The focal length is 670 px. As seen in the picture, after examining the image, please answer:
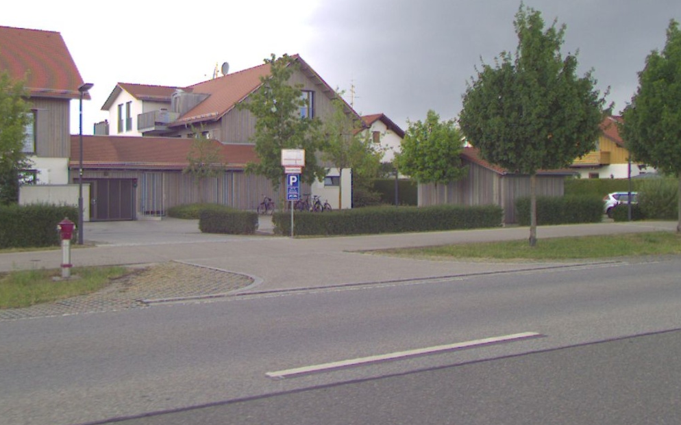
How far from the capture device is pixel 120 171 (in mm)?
34352

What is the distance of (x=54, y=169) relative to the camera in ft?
105

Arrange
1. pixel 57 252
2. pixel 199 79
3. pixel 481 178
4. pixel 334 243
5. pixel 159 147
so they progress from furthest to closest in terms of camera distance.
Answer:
pixel 199 79
pixel 159 147
pixel 481 178
pixel 334 243
pixel 57 252

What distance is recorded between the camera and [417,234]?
21502 millimetres

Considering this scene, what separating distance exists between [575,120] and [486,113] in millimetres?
2194

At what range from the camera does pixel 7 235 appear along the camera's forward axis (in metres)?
16.7

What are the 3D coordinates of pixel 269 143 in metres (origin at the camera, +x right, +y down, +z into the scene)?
(-2.38, -2.20, 22.27)

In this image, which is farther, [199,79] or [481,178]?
[199,79]

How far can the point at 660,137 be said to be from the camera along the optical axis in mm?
23693

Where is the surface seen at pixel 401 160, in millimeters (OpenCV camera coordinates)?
(2625, -2292, 31241)

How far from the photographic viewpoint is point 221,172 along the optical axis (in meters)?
38.1

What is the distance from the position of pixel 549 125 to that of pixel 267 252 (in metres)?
8.37

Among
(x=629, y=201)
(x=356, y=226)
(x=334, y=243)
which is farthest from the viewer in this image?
(x=629, y=201)

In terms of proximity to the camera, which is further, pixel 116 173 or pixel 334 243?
pixel 116 173

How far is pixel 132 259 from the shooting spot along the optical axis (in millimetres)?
14466

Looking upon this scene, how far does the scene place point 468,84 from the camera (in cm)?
2010

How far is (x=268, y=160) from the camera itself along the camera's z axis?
2228cm

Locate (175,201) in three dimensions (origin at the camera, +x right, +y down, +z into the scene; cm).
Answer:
(-884, -55, 3509)

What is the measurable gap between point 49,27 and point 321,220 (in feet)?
76.7

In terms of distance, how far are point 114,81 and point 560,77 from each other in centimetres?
4111

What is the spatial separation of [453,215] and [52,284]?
59.4 feet

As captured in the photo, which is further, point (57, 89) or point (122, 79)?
point (122, 79)

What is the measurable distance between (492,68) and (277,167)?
23.7 ft
